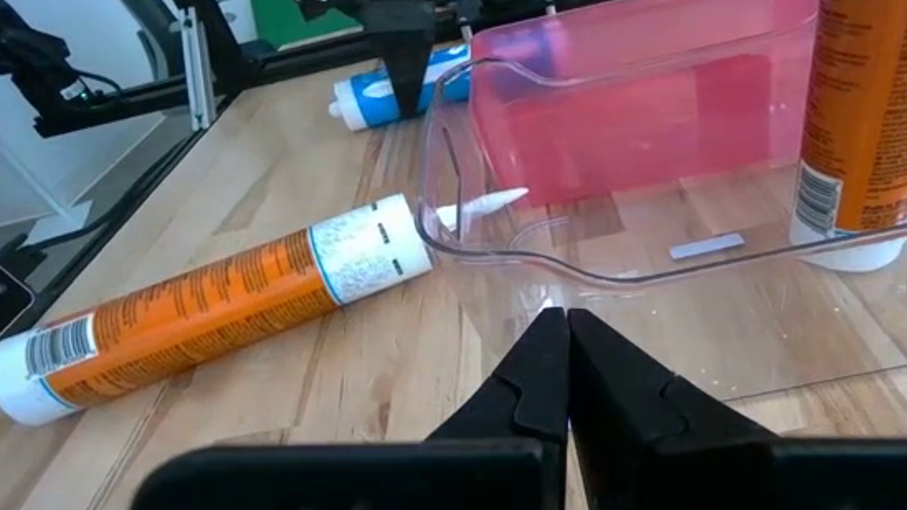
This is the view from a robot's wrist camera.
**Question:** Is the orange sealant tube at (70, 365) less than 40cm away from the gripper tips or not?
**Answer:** Yes

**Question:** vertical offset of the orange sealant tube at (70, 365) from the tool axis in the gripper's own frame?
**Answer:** 9.1cm down

